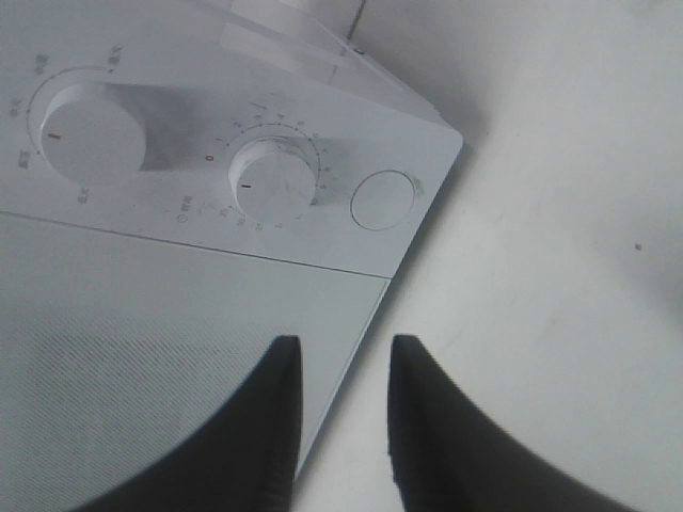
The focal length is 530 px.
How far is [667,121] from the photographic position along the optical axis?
19.7 cm

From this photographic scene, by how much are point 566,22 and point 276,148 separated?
0.495ft

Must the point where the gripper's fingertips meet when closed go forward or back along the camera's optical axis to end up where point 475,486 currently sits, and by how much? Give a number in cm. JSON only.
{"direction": "back", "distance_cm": 5.5}

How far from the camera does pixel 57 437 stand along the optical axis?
291mm

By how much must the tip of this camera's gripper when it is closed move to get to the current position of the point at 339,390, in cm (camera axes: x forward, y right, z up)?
(25.1, -0.1, -7.7)

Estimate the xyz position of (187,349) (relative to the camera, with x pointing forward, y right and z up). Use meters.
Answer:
(0.290, -0.084, -0.062)

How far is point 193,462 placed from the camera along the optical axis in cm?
7.0

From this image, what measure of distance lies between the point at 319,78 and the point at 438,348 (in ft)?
0.499

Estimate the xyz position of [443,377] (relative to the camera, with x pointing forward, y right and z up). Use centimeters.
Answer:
(9.9, 1.9, -2.6)

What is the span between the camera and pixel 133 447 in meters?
0.313

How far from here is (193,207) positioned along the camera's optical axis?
24.6 centimetres

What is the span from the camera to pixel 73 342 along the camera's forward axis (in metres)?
0.266

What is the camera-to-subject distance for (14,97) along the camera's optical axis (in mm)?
201

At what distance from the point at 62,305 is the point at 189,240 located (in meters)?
0.066

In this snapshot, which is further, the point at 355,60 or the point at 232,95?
the point at 355,60

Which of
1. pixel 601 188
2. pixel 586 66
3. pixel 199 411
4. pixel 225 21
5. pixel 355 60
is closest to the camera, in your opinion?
pixel 601 188

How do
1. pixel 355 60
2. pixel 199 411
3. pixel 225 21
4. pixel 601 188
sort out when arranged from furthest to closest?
pixel 355 60 → pixel 199 411 → pixel 225 21 → pixel 601 188

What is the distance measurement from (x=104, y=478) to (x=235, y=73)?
0.249 metres

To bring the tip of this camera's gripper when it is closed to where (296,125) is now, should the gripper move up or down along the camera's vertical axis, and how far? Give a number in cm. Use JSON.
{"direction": "up", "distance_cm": 8.1}

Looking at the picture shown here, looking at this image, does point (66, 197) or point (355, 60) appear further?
point (355, 60)

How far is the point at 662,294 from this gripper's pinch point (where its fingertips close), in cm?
12.7

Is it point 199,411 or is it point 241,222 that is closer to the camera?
point 241,222

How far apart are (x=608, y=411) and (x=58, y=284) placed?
0.773 ft

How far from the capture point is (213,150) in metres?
0.235

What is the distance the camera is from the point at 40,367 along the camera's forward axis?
0.266 metres

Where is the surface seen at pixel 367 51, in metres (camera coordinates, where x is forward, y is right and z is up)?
(0.444, 0.022, 0.153)
